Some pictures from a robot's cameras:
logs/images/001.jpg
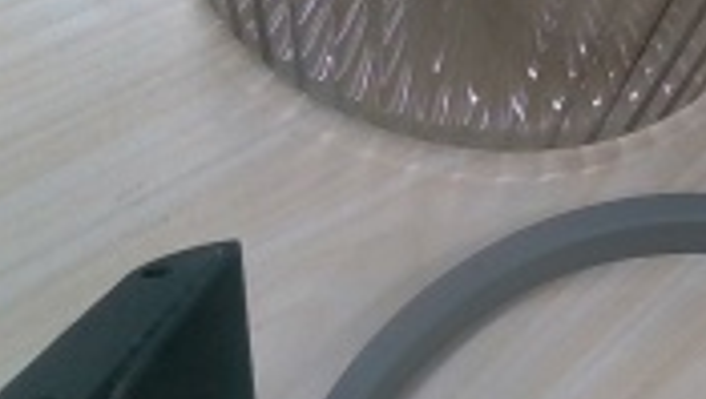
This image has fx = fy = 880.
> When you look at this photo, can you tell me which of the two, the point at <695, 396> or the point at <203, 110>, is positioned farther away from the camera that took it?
the point at <203, 110>
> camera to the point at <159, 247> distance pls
203 mm
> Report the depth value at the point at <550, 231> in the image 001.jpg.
199 mm
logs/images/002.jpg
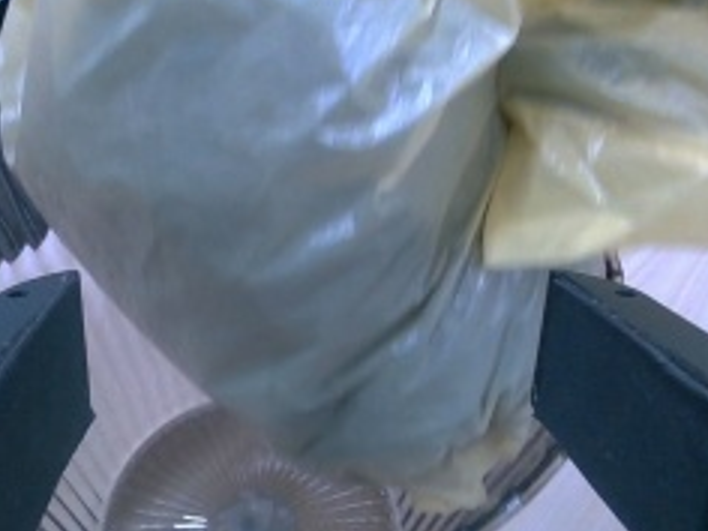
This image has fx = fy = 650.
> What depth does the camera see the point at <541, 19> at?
111 mm
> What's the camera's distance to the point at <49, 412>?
81 mm
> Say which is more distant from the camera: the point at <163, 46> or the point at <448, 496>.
the point at <448, 496>
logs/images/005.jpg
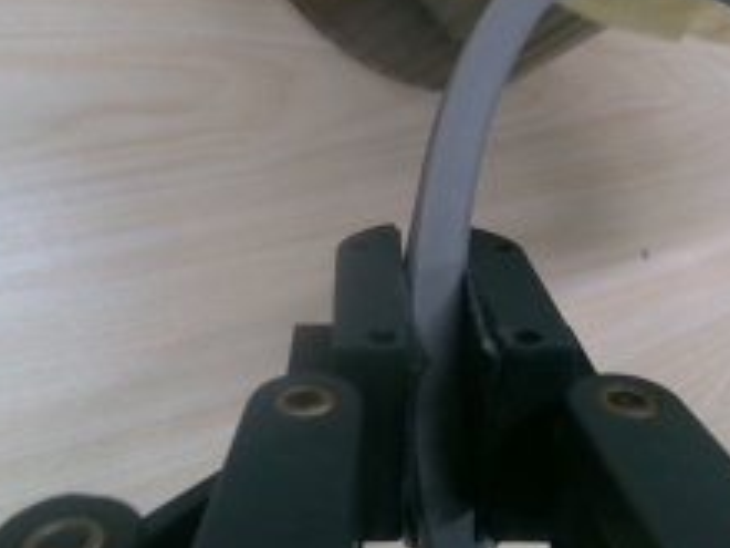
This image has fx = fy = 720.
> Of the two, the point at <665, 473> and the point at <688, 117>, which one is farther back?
the point at <688, 117>
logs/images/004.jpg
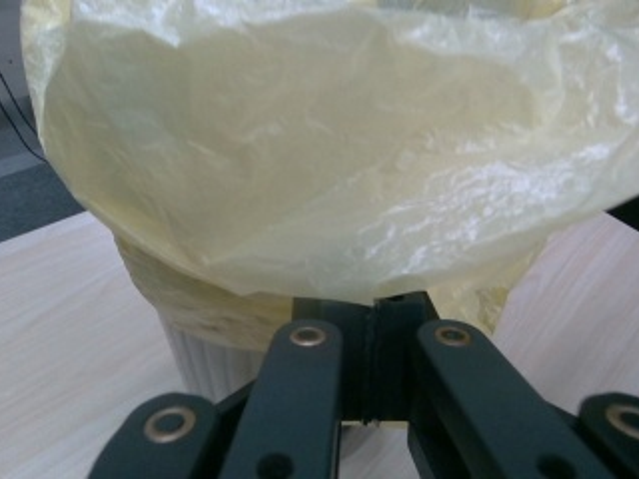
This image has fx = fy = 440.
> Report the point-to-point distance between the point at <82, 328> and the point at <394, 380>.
361 mm
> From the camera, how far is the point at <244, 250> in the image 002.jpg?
120 mm
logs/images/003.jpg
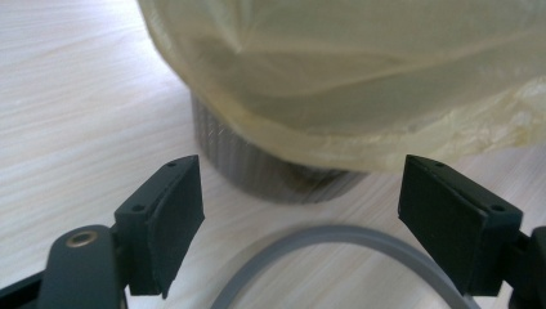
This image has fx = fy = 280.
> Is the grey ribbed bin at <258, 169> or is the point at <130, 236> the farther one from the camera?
the grey ribbed bin at <258, 169>
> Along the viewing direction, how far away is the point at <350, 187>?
227 mm
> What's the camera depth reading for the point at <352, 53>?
102 mm
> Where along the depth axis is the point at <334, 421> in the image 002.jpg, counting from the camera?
144 mm
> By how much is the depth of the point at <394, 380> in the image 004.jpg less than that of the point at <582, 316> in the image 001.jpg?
116 mm
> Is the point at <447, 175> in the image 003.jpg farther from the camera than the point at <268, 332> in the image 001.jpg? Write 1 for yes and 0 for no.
0
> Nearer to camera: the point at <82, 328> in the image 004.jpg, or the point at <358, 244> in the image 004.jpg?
the point at <358, 244> in the image 004.jpg
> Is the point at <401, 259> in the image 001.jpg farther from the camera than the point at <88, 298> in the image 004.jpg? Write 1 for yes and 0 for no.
0
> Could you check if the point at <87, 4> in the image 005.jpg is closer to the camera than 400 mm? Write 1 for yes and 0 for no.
1
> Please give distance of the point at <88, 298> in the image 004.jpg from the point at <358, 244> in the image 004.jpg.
371 mm
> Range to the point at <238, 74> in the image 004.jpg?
85 mm
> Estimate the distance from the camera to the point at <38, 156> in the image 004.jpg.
1452 mm
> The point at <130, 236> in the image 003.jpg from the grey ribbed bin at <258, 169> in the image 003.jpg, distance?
123 mm
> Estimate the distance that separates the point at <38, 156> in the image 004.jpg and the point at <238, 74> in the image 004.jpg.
1677 mm
